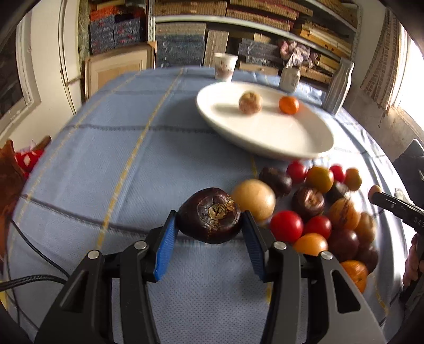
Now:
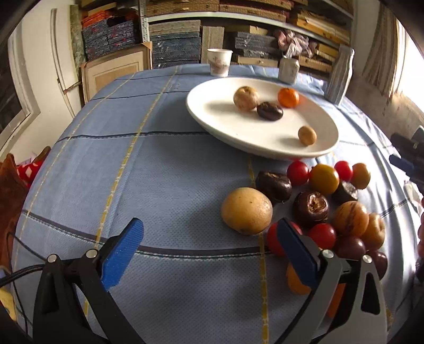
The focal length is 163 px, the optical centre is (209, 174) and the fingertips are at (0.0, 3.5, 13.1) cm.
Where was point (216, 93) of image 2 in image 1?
[223, 96]
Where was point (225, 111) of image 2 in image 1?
[230, 113]
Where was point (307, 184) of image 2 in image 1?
[305, 182]
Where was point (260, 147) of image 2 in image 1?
[263, 148]
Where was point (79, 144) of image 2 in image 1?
[86, 133]
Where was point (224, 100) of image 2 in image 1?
[229, 103]
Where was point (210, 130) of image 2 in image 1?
[218, 129]
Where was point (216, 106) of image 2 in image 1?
[222, 108]
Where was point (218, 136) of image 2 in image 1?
[225, 135]
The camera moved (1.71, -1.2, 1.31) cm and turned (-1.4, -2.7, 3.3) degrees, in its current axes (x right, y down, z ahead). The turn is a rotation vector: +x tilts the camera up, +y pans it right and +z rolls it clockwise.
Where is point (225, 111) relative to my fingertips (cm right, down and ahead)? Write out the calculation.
Match in image 1: (230, 113)
Lens distortion: small
With the camera's turn undone = (230, 113) rotated by (1.4, 2.7, -3.3) degrees = (234, 107)
Shift in x = 234 − 225 = 9 px, too small to triangulate
Depth ≈ 25.8 cm
Right of the camera ≈ 2.6 cm
Down from the camera ≈ -10.6 cm
From the fingertips = (right, down, depth) − fingertips = (2.6, -10.6, 25.8) − (0.0, 3.5, 13.1) = (2.6, -14.1, 12.7) cm
If I closed now, would that point be between the fingertips? no
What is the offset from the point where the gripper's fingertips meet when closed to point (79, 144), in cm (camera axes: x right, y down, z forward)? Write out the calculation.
Match in image 1: (86, 133)
Lens distortion: too large to triangulate
Depth ≈ 21.3 cm
Right of the camera ≈ -22.5 cm
Down from the camera ≈ -5.3 cm
From the fingertips = (right, down, depth) − fingertips = (-22.5, -5.3, 21.3) − (0.0, 3.5, 13.1) = (-22.5, -8.8, 8.2) cm
If I closed now, would that point be between the fingertips? no
